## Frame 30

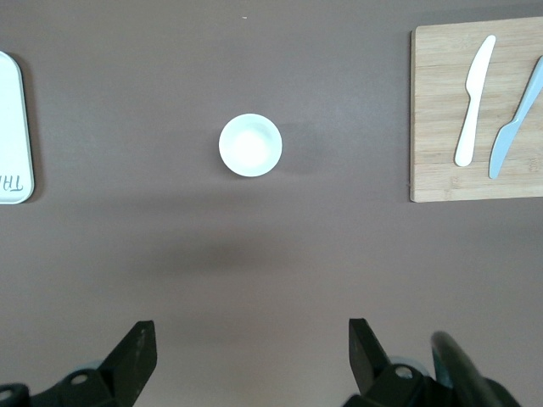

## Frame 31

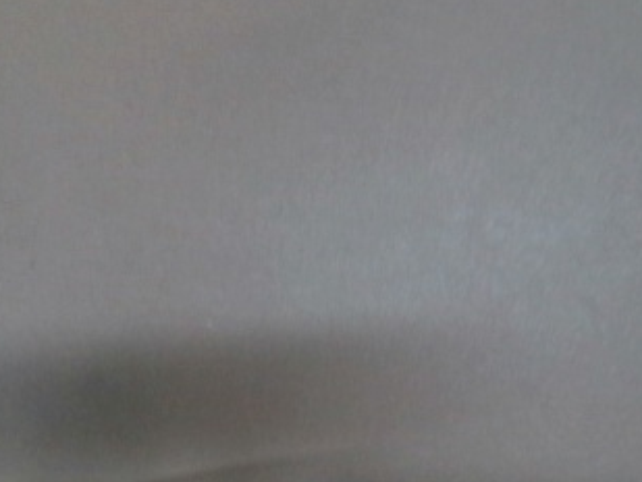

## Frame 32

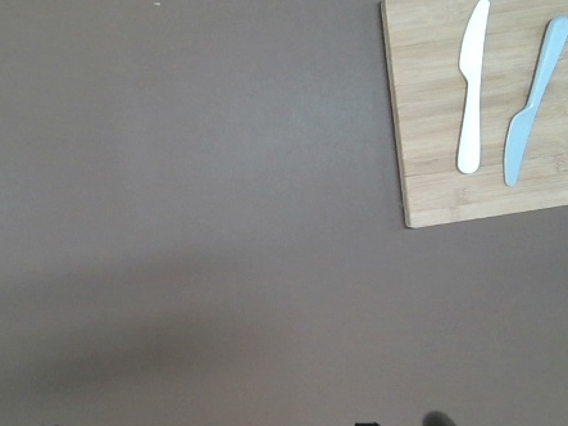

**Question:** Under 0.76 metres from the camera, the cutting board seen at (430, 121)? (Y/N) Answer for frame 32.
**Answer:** Y

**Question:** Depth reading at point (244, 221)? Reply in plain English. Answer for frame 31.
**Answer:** The distance from the camera to point (244, 221) is 0.222 metres.

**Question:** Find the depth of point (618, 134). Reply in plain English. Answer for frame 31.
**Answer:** The estimated depth of point (618, 134) from the camera is 0.222 metres.

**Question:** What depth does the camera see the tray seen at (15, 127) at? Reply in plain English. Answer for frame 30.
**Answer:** The distance from the camera to the tray seen at (15, 127) is 0.481 metres.

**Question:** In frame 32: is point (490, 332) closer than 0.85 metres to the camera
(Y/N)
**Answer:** Y

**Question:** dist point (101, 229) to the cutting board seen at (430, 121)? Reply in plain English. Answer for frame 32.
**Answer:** Point (101, 229) and the cutting board seen at (430, 121) sit about 0.365 metres from each other.

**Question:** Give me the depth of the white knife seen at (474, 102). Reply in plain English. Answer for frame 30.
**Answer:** In camera coordinates, the white knife seen at (474, 102) has a depth of 0.446 metres.

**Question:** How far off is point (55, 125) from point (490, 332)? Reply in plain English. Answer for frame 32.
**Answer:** Straight-line distance, point (490, 332) to point (55, 125): 0.529 metres.

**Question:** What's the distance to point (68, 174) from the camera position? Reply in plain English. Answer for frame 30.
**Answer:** Point (68, 174) sits 0.493 metres from the camera.

